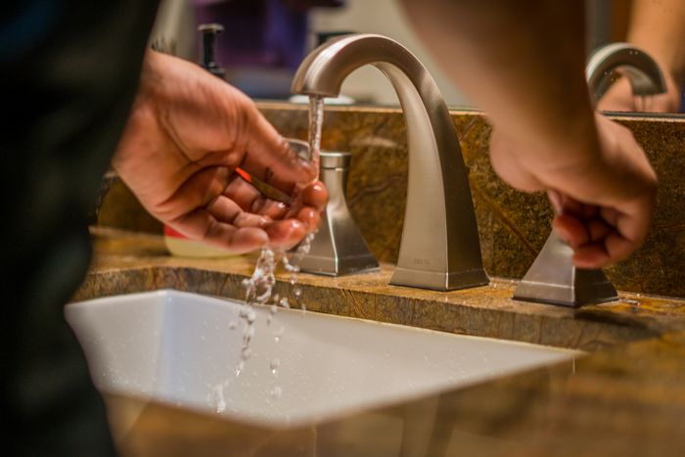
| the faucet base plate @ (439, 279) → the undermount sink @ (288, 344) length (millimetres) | 105 |
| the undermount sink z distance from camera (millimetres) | 893 |
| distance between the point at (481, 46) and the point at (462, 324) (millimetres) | 299 |
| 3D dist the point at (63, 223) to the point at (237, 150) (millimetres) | 238 |
